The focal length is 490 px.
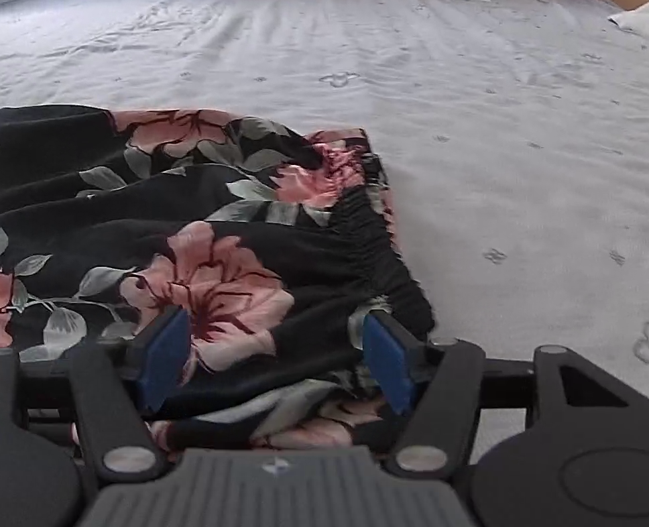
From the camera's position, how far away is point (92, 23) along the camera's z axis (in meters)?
0.851

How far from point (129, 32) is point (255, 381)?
0.749 m

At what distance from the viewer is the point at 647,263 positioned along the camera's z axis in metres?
0.255

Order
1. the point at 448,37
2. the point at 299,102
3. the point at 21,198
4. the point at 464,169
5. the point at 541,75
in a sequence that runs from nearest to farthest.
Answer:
1. the point at 21,198
2. the point at 464,169
3. the point at 299,102
4. the point at 541,75
5. the point at 448,37

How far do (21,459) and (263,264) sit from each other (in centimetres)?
17.0

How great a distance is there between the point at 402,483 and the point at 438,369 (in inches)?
1.28

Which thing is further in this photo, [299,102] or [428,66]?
[428,66]

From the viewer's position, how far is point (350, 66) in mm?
545

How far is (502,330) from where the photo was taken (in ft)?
0.715

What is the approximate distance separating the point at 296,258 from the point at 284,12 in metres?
0.789

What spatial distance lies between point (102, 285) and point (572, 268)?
0.241m

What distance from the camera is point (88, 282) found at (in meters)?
0.215

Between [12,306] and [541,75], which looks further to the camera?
[541,75]

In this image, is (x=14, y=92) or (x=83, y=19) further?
(x=83, y=19)

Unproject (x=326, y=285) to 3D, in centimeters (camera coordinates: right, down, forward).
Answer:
(0.1, 0.9, 21.2)

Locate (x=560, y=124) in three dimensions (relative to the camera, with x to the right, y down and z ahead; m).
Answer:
(0.226, -0.123, 0.424)

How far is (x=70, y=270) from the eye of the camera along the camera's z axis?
21.9 cm

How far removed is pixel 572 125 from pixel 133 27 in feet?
2.345

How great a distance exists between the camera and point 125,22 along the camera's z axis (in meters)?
0.824

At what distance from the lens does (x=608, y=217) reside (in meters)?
0.295

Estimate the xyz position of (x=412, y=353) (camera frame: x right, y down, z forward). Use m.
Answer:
(0.017, 0.018, 0.097)

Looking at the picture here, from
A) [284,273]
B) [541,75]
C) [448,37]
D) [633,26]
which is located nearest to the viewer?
[284,273]

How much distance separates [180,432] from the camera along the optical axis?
164 millimetres
